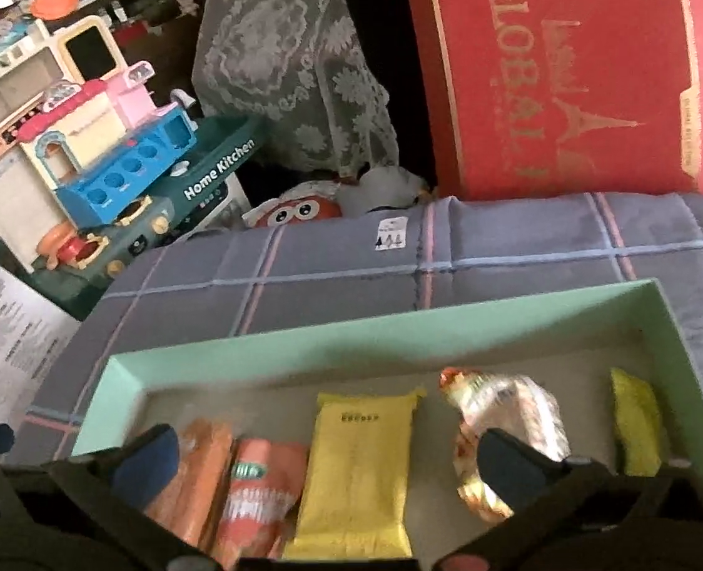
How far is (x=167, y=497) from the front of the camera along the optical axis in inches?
9.62

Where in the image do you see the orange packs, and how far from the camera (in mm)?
[196,481], 252 mm

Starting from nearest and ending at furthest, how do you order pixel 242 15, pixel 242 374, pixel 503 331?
pixel 503 331
pixel 242 374
pixel 242 15

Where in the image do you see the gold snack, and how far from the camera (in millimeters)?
(501, 412), 202 millimeters

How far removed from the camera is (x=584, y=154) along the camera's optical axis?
434mm

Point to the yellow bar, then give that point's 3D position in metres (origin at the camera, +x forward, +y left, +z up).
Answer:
[359,469], at (0.239, -0.005, -0.100)

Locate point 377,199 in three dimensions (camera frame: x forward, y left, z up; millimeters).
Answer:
(804, -46, 150)

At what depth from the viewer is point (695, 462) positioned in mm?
176

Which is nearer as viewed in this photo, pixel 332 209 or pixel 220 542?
pixel 220 542

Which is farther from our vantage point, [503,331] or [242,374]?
[242,374]

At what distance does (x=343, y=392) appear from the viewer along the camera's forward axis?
30.3 cm

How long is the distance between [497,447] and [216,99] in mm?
1068

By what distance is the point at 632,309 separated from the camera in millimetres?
245

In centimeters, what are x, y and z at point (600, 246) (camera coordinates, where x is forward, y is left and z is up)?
(34.0, -20.3, 3.4)

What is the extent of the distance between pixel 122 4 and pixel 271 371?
3.773 feet

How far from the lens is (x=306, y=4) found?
0.79m

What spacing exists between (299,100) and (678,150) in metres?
0.70

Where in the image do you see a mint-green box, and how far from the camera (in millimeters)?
[370,331], 278 millimeters

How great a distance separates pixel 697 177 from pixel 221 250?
522 millimetres

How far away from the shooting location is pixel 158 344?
40.6 cm

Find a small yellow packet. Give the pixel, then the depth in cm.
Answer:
[637,425], 20.5 cm

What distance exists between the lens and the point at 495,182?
49.1cm
